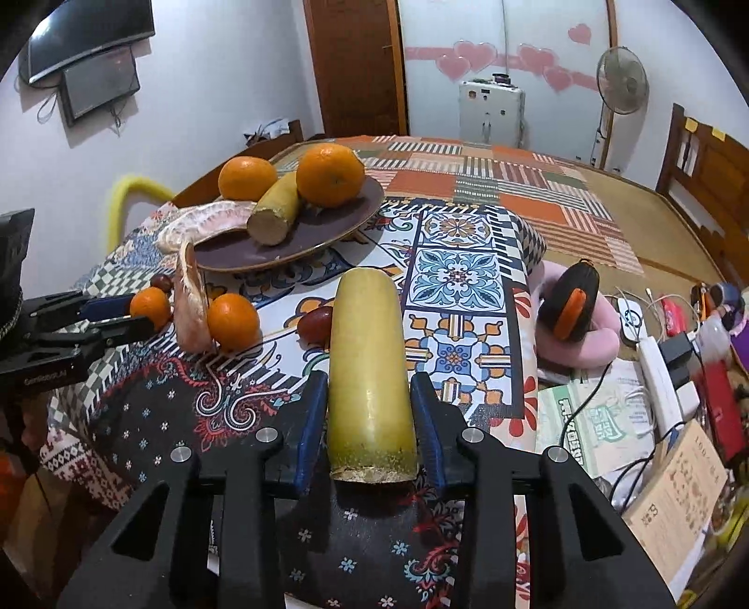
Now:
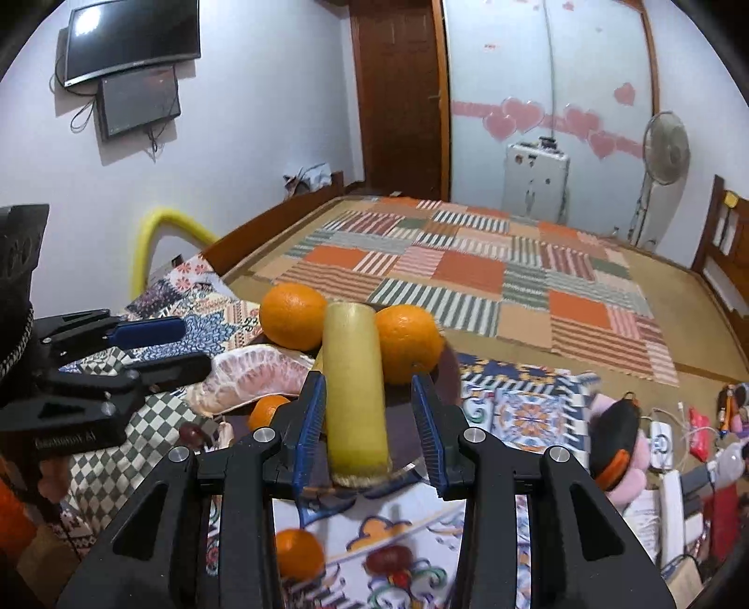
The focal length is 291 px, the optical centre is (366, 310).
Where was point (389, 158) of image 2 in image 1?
[347, 108]
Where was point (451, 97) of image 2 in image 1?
[404, 43]
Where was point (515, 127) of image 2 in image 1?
[469, 67]
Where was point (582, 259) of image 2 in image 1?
[536, 173]
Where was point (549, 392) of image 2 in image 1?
[474, 212]
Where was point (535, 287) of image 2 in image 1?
[486, 192]
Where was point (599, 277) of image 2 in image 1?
[553, 185]
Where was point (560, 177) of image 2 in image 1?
[514, 108]
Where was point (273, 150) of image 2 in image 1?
[231, 111]
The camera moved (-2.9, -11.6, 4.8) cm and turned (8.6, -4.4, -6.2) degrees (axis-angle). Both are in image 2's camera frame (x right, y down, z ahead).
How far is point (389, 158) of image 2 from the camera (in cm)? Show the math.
Same point in image 1: (347, 108)
Lens distortion: too large to triangulate
Estimated depth ~ 245.1 cm
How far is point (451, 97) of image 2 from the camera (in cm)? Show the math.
Same point in image 1: (404, 43)
Lens distortion: too large to triangulate
Estimated depth ~ 146.8 cm
